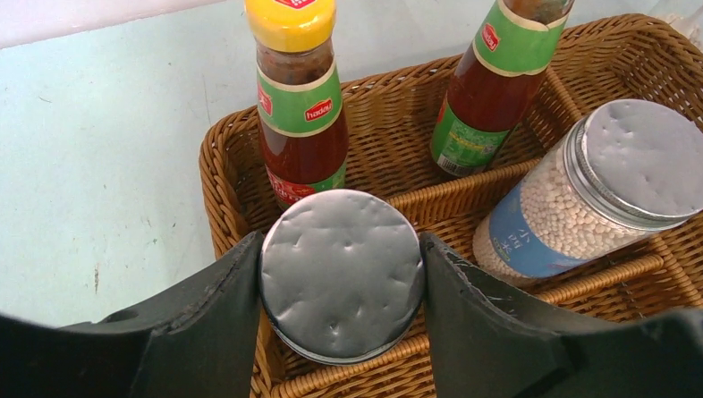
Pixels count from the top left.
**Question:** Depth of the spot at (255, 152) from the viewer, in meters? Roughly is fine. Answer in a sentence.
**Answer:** The z-distance from the camera to the spot at (255, 152) is 0.30 meters.

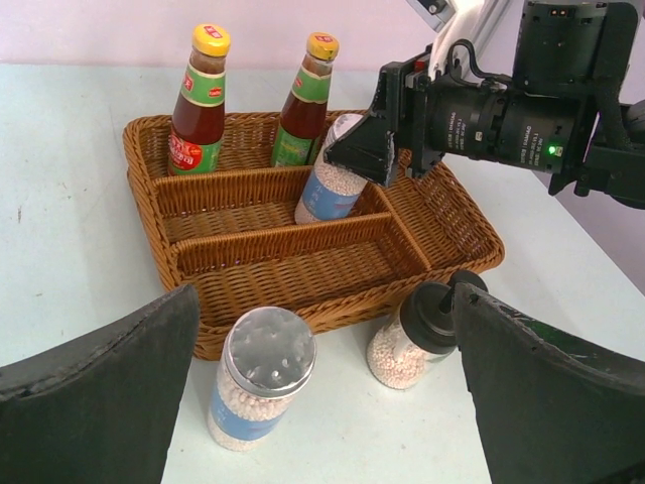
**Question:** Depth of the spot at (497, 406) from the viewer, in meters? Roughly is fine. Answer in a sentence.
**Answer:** The z-distance from the camera to the spot at (497, 406) is 0.11 meters.

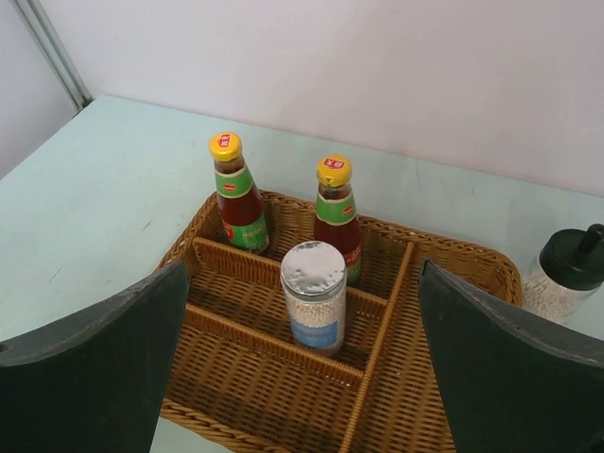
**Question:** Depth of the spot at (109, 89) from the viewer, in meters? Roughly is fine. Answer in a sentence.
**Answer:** The z-distance from the camera to the spot at (109, 89) is 0.84 meters.

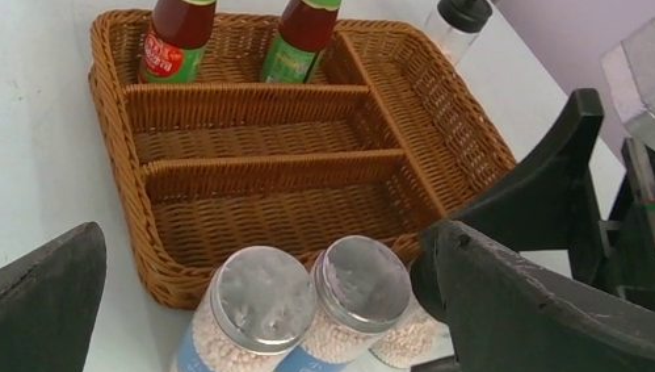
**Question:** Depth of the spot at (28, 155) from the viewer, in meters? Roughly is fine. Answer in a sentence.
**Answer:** The z-distance from the camera to the spot at (28, 155) is 0.46 meters.

